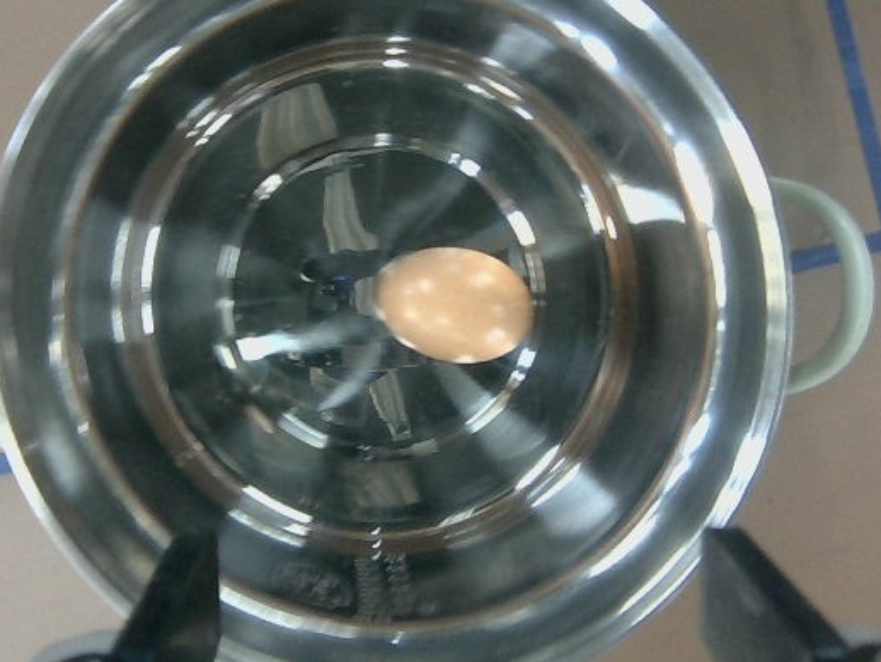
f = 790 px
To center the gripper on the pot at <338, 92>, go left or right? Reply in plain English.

Left.

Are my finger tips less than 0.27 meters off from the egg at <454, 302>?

Yes

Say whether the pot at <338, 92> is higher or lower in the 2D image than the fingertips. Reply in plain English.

The pot at <338, 92> is higher in the 2D image.

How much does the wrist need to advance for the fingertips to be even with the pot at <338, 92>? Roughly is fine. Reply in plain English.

Roughly 0.15 meters.

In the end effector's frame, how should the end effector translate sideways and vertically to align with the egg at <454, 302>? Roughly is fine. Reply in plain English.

Move the gripper 0.01 meters to the right and 0.03 meters up.

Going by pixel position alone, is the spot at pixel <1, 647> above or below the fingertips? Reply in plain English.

The spot at pixel <1, 647> appears below the fingertips in the picture.

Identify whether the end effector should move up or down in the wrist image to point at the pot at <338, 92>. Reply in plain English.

Should be up.

